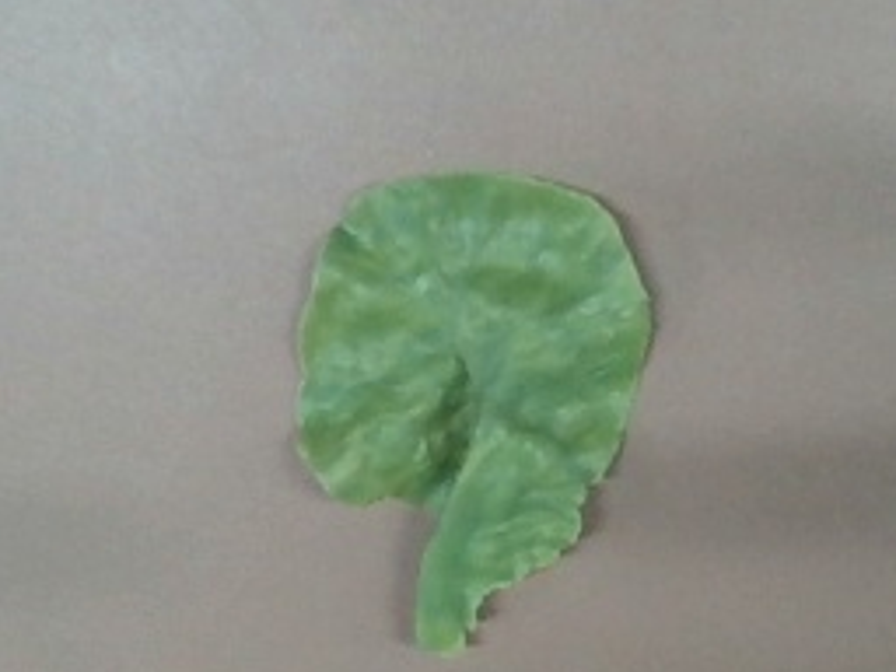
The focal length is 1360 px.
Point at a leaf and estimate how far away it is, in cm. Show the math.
Location: (477, 316)
Edge pixels: (303, 366), (618, 450)
Apparent span = √((618 - 303)² + (450 - 366)²) = 326 px
True span ≈ 9.9 cm
Depth = focal length × true span / apparent span = 1360 × 9.9 / 326 = 41.3 cm
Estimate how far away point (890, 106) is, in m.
0.394
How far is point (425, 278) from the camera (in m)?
0.405
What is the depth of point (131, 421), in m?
0.420
